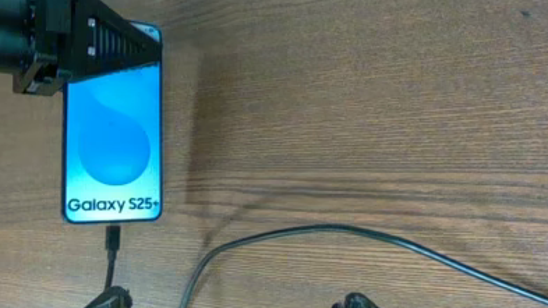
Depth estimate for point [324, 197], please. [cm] 32.2 cm from the camera.
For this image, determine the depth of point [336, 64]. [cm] About 33.6 cm.
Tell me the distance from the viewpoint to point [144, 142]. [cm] It's about 34.2 cm away.
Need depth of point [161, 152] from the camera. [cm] Somewhere near 35.0 cm.
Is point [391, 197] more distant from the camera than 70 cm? No
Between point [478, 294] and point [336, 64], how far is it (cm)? About 17.6 cm, straight-line.
